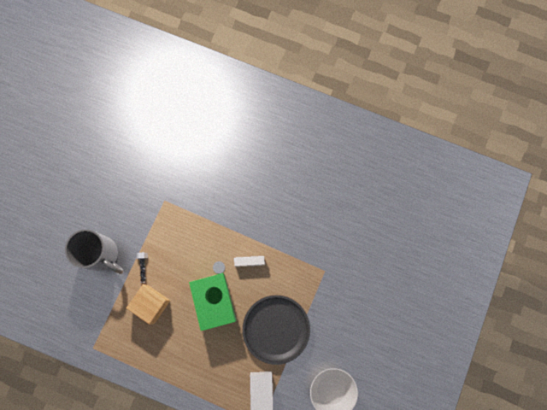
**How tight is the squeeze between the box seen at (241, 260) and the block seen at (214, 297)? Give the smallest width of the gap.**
25 millimeters

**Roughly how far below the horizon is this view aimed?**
80°

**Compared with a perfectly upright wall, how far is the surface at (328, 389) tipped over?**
90°

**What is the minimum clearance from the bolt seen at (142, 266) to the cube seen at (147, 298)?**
6 millimeters

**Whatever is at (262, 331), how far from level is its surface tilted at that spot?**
0°

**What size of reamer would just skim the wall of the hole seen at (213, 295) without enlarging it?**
33 millimeters

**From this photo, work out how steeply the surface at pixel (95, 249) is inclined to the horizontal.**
0°

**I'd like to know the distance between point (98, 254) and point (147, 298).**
147 millimeters

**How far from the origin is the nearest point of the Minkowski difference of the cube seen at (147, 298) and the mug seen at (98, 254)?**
44 millimeters

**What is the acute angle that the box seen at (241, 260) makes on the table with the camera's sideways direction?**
3°

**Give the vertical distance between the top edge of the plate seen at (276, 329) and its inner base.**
12 millimeters

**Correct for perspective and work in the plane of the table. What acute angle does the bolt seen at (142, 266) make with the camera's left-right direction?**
86°

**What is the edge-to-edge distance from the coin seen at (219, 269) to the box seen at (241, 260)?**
20 millimeters

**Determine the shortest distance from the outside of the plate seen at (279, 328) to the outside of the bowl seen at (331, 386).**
50 millimeters

